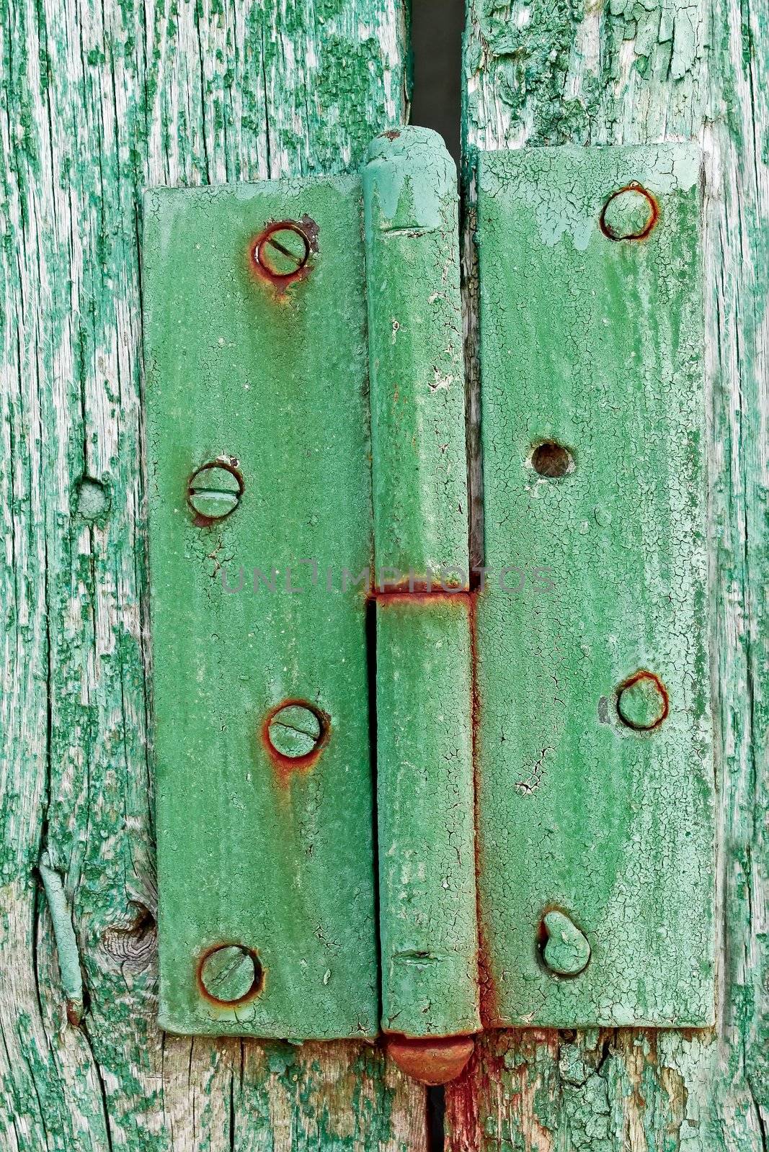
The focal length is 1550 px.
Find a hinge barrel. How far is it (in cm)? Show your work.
Location: (426, 591)
Endpoints: (411, 128), (426, 1075)
Size in the image = sqrt((426 - 411)^2 + (1075 - 128)^2) = 947 px
Actual size ≈ 11.7 cm
Depth = focal length * actual size / size in the image = 1550 * 11.7 / 947 = 19.1 cm
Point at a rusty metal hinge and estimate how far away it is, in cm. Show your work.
Location: (434, 626)
Endpoints: (427, 1075), (434, 135)
Size in the image = sqrt((434 - 427)^2 + (1075 - 135)^2) = 940 px
Actual size ≈ 12.1 cm
Depth = focal length * actual size / size in the image = 1550 * 12.1 / 940 = 20.0 cm
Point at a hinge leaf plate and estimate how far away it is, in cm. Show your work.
Location: (594, 593)
Endpoints: (587, 151), (601, 1022)
Size in the image = sqrt((601 - 587)^2 + (1022 - 151)^2) = 871 px
Actual size ≈ 11.2 cm
Depth = focal length * actual size / size in the image = 1550 * 11.2 / 871 = 19.9 cm
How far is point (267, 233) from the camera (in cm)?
20.2
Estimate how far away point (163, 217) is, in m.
0.20
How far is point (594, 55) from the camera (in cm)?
20.5
